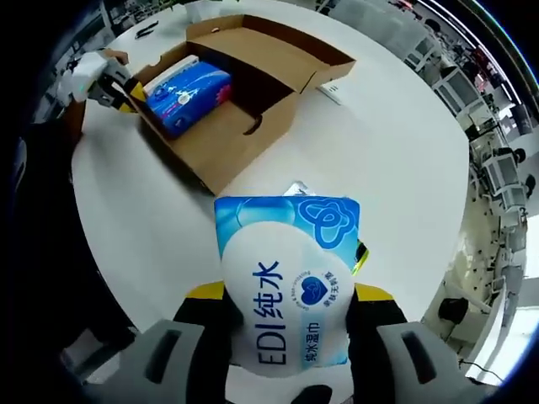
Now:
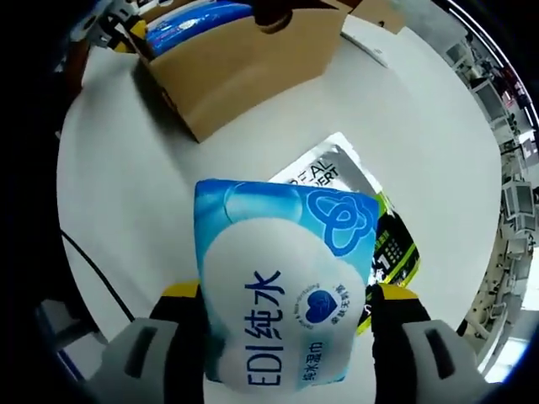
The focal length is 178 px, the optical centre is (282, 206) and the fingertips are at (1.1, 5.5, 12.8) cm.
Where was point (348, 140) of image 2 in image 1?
[318, 180]
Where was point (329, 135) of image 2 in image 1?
[301, 179]
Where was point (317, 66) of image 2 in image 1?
[284, 128]
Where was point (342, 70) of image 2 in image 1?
[305, 120]
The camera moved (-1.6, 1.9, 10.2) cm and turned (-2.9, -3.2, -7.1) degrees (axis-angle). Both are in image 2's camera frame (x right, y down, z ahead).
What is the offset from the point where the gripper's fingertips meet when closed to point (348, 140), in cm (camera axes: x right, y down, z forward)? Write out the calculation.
In image 1: (318, 180)
Lens distortion: too large to triangulate
Estimated depth ≈ 15.0 cm
Right of the camera ≈ 6.2 cm
Down from the camera ≈ -6.2 cm
From the fingertips = (right, down, depth) − fingertips = (6.2, -6.2, 15.0) − (1.1, 5.5, 12.8) = (5.1, -11.7, 2.2) cm
Between the fingers? no
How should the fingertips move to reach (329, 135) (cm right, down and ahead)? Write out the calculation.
In image 1: (301, 179)
Lens distortion: too large to triangulate
Estimated depth ≈ 14.8 cm
Right of the camera ≈ 4.3 cm
Down from the camera ≈ -6.5 cm
From the fingertips = (right, down, depth) − fingertips = (4.3, -6.5, 14.8) − (1.1, 5.5, 12.8) = (3.2, -12.0, 2.0) cm
Between the fingers? no
